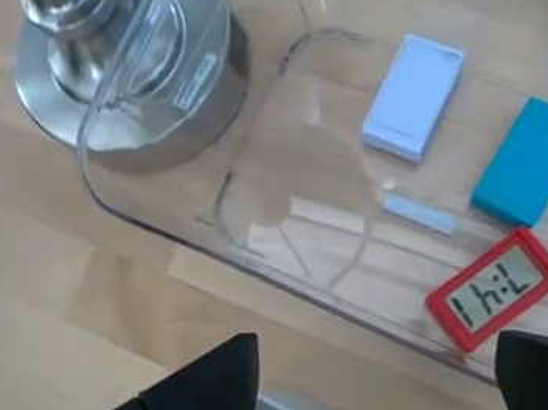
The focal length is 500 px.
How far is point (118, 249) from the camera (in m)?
0.294
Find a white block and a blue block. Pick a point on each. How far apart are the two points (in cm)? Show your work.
White block: pixel (423, 76), depth ≈ 26.8 cm
Blue block: pixel (530, 165), depth ≈ 25.4 cm
Difference across the image ≈ 7.2 cm
Depth difference = 26.8 − 25.4 = 1.4 cm
Straight-line distance = √(difference across the image² + depth difference²) = √(7.2² + 1.4²) = 7.3 cm
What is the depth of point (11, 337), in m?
0.292
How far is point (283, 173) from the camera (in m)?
0.290
